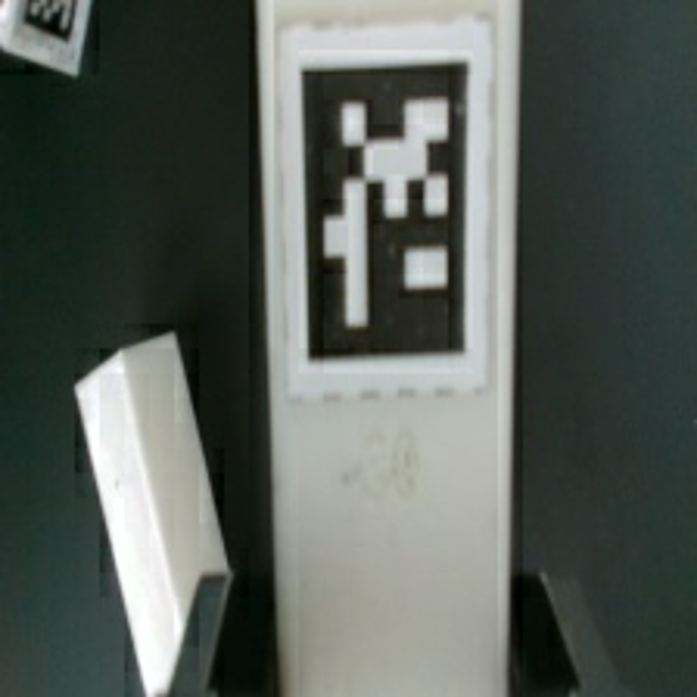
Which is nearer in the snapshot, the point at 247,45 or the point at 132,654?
the point at 247,45

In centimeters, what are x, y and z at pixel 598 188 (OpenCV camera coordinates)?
(7.4, -2.6, 14.9)

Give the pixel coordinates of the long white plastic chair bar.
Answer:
(390, 514)

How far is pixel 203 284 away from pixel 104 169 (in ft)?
0.16

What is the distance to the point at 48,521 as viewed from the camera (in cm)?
21.3

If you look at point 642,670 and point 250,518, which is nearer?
point 642,670

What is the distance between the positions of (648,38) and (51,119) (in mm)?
214

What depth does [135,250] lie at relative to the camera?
193 millimetres

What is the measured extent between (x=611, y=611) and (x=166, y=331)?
166mm

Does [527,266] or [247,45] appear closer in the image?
[527,266]

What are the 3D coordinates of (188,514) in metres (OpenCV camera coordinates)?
(-0.059, 0.035, 0.176)

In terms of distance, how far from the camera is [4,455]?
0.22m

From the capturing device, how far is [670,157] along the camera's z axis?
0.471 ft

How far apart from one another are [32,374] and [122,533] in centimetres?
7.8

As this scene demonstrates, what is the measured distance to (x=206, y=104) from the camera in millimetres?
181

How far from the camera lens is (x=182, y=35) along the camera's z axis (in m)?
0.18

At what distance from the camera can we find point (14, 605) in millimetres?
221

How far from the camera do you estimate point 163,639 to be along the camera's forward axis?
165 millimetres

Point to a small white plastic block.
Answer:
(141,499)
